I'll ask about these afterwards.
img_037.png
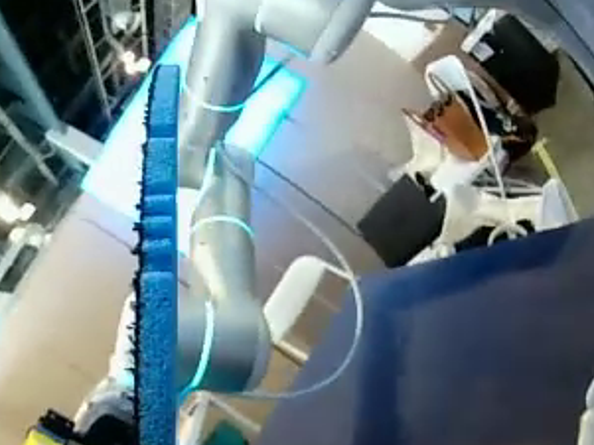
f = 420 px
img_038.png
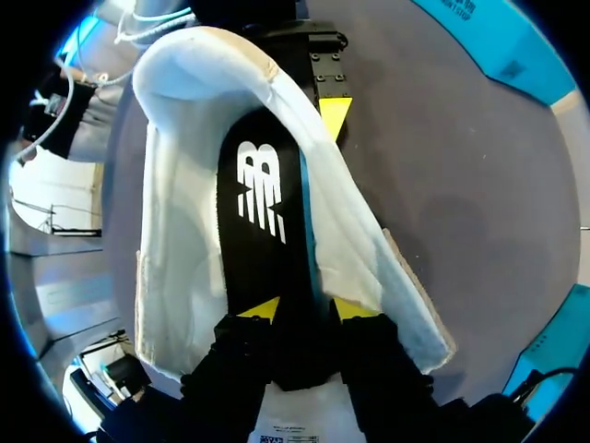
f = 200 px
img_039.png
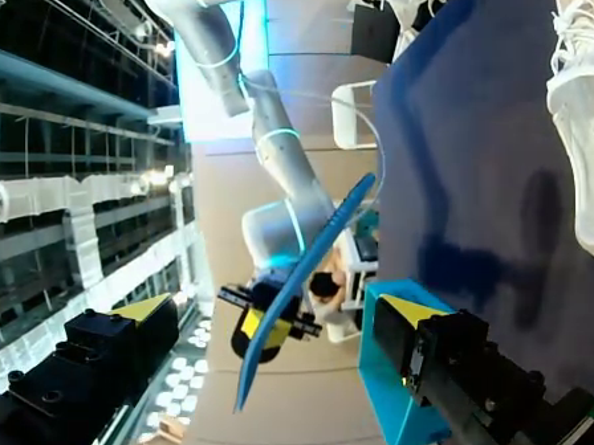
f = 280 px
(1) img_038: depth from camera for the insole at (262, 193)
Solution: Roughly 0.10m from the viewpoint.
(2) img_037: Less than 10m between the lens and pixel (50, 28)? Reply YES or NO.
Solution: YES
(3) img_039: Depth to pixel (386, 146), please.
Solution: It's about 0.90m away.
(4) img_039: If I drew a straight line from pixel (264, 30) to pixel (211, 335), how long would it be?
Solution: Around 2.64m.
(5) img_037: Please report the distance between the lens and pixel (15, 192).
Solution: Roughly 5.64m from the viewpoint.
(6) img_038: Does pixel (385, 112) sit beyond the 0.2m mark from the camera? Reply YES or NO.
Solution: NO
